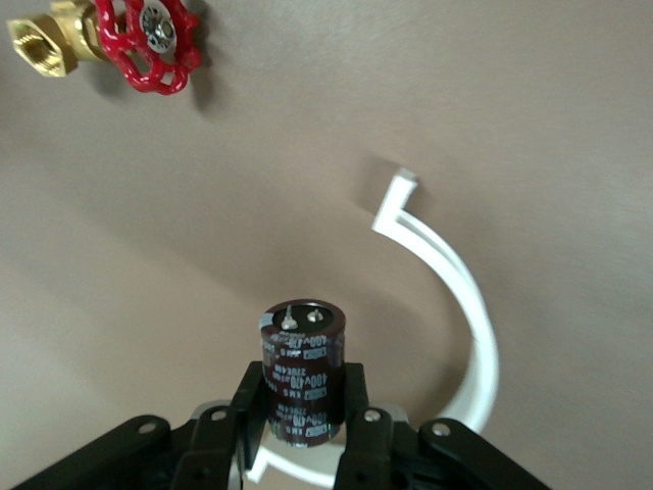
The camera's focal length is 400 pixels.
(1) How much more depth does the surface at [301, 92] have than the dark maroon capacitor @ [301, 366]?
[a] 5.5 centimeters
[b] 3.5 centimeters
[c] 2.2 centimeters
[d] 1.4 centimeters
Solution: [a] 5.5 centimeters
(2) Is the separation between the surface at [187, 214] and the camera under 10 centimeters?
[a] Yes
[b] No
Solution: [b] No
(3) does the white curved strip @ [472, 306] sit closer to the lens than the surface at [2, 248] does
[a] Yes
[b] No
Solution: [a] Yes
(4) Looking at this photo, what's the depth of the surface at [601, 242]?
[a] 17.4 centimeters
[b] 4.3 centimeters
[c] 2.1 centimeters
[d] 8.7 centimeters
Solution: [a] 17.4 centimeters
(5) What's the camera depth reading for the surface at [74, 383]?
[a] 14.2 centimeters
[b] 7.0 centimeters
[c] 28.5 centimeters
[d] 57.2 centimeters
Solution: [c] 28.5 centimeters
